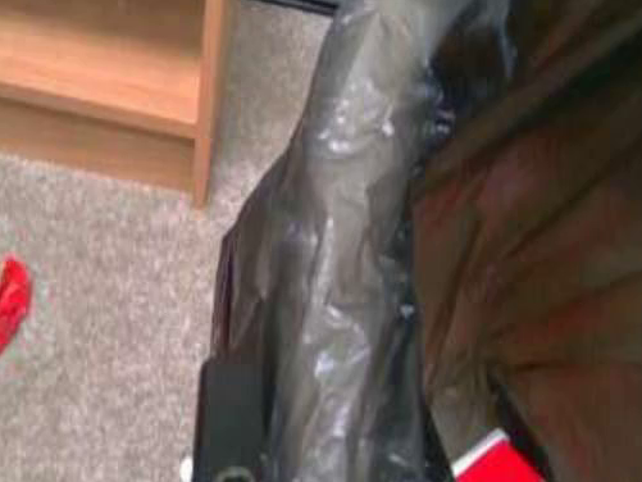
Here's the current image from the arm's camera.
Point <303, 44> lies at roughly 78 centimeters from the camera.
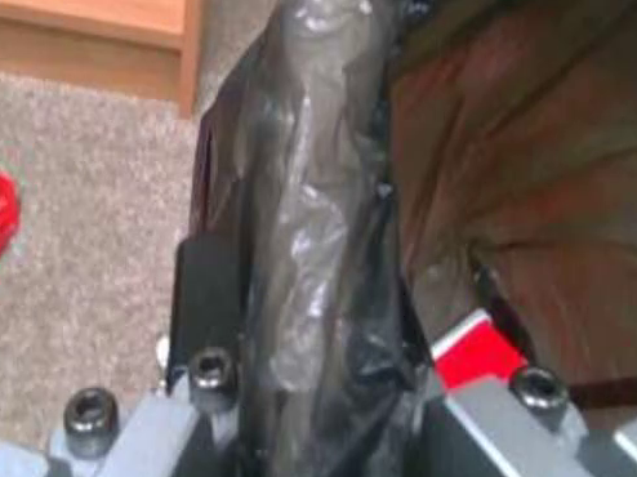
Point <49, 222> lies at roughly 49 centimeters from the camera.
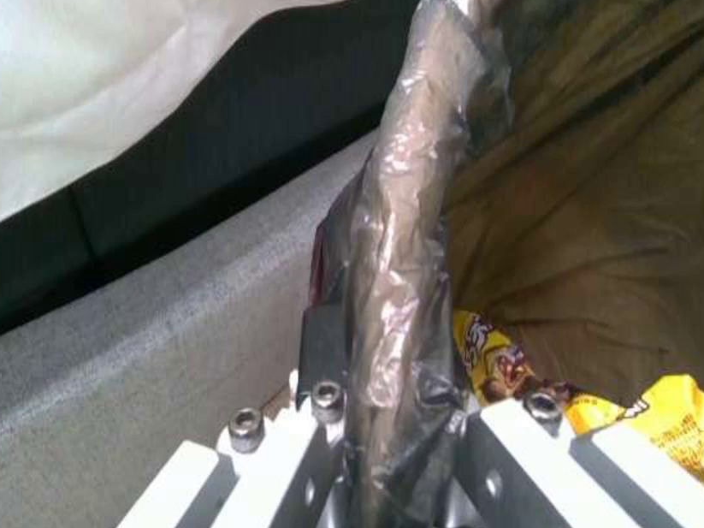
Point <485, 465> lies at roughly 9 centimeters from the camera.
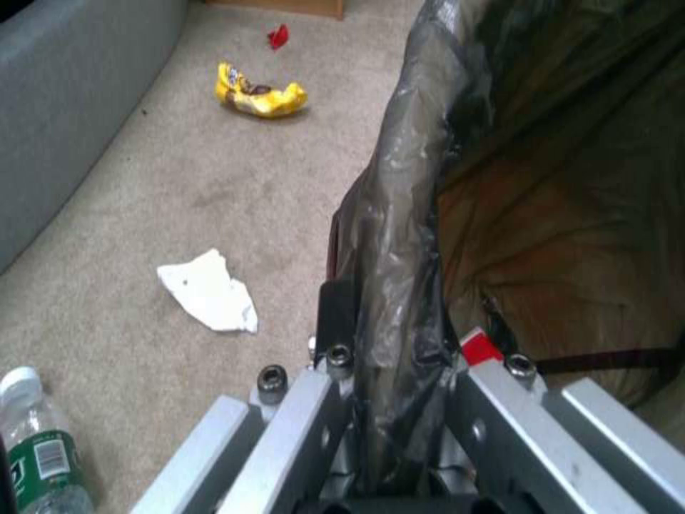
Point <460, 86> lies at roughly 12 centimeters from the camera.
